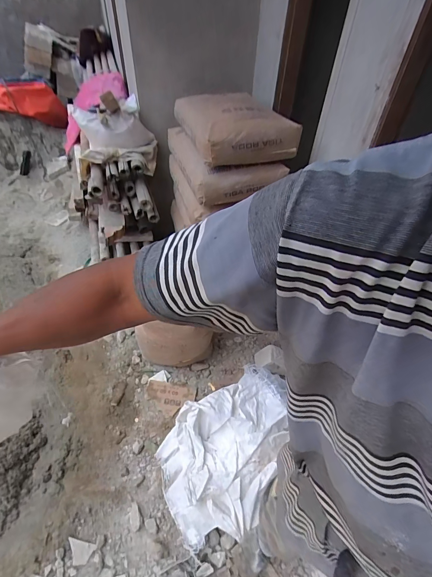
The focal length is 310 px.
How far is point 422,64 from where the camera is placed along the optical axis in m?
0.791

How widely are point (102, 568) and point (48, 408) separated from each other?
69.2 cm

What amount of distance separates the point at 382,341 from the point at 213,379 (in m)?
1.284

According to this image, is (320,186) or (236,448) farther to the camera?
(236,448)

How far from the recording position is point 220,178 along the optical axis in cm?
110.6

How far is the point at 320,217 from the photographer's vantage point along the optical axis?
211 millimetres

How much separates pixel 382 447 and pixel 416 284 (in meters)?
0.145

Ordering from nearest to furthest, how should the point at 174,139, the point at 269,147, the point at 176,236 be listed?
the point at 176,236 → the point at 269,147 → the point at 174,139

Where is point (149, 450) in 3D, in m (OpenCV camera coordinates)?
(-0.272, 0.658, 1.271)

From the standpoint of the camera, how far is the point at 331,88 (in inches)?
40.33

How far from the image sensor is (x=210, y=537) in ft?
3.459

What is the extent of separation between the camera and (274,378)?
1341 millimetres

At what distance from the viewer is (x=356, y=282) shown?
0.212 meters

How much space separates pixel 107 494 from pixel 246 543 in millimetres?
538

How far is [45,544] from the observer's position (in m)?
1.100

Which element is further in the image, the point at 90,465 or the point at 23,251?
the point at 23,251

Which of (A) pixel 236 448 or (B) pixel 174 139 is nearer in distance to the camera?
(A) pixel 236 448

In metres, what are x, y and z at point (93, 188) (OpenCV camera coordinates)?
(-0.526, -0.427, 1.338)

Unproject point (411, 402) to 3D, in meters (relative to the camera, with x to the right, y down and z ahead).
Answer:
(0.145, 0.084, 0.232)

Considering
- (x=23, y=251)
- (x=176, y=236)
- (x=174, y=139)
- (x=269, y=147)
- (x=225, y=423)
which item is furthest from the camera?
(x=23, y=251)

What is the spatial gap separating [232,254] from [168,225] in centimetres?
154.7

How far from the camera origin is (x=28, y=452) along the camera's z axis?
1312 mm

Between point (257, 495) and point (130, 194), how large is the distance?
1.394 metres
